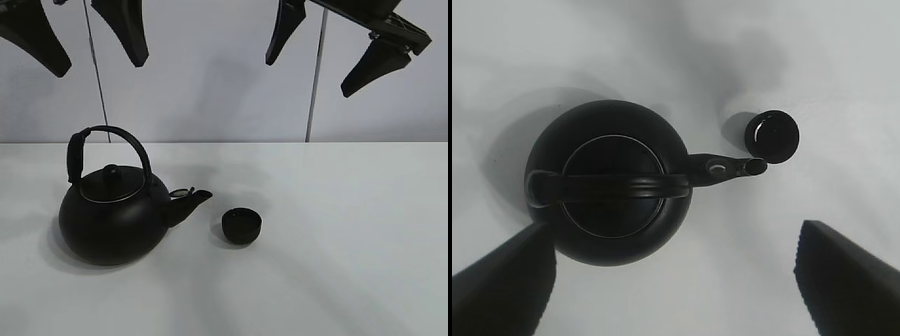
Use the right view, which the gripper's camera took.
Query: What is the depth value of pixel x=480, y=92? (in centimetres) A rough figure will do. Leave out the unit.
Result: 30
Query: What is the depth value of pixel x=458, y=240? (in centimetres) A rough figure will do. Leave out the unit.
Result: 30
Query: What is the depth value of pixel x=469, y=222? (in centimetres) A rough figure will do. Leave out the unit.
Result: 30
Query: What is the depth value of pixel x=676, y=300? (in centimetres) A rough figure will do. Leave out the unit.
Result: 33
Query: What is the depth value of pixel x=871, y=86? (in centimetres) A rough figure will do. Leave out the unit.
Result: 35
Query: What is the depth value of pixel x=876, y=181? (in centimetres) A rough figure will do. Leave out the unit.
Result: 35
